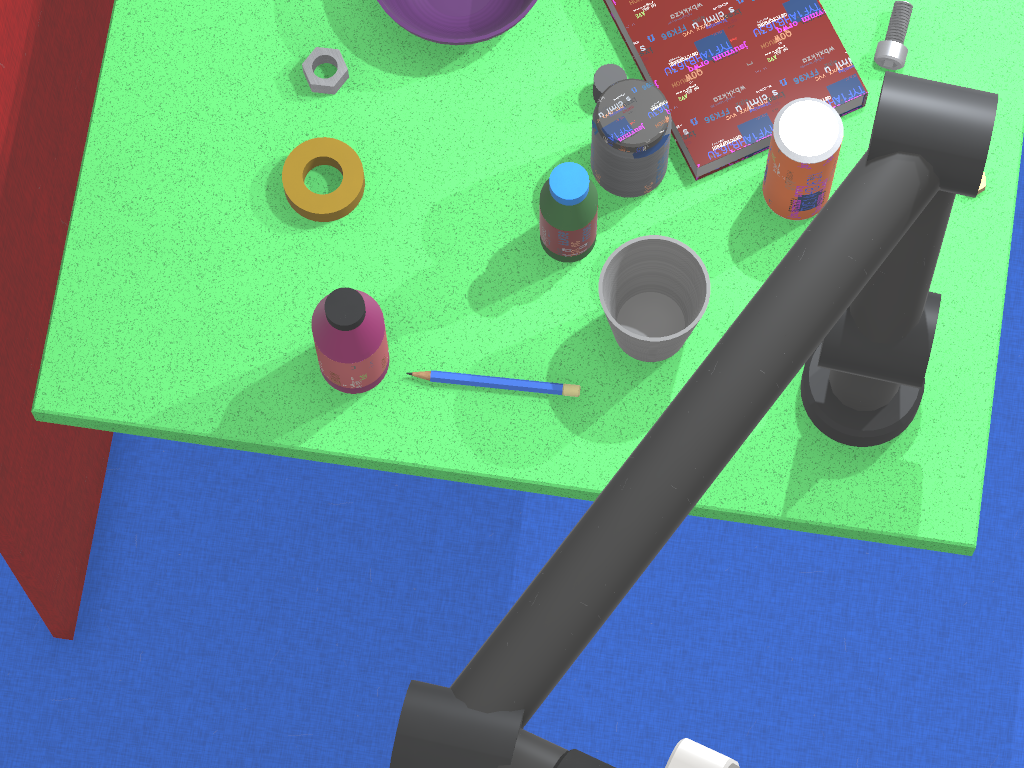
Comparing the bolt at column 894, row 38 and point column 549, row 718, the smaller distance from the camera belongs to the bolt at column 894, row 38.
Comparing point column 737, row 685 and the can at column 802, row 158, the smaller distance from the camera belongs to the can at column 802, row 158.
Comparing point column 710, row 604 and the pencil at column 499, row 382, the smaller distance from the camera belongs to the pencil at column 499, row 382.
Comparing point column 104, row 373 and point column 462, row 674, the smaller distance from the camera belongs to point column 462, row 674.
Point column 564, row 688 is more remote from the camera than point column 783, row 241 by 0.73 m.
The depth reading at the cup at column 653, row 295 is 2.61 m.
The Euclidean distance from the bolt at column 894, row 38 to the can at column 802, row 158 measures 0.20 m.
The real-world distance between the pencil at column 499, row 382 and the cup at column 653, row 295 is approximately 0.14 m.
